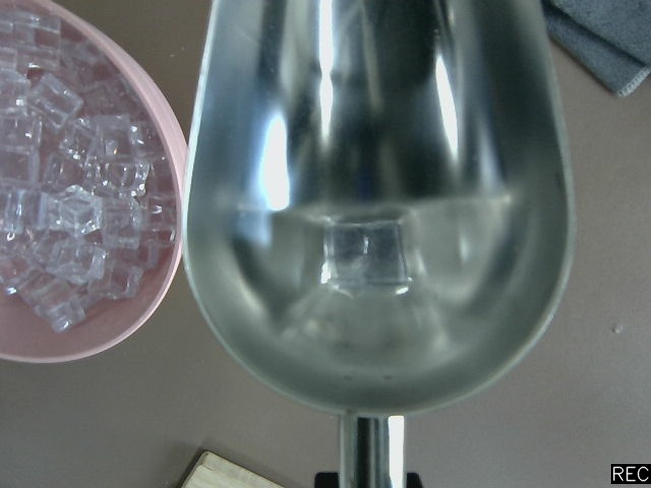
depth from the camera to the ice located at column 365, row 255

151 mm

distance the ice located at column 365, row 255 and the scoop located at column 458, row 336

38 mm

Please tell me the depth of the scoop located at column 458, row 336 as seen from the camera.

144 mm

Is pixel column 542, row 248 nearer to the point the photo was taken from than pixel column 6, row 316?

yes

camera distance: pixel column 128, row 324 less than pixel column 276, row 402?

yes

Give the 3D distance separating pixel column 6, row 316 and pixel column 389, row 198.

267 mm

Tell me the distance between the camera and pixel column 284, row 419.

391 mm

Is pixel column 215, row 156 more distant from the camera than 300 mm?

no

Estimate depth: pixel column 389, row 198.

156 mm

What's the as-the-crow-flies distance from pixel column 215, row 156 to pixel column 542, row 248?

116 mm

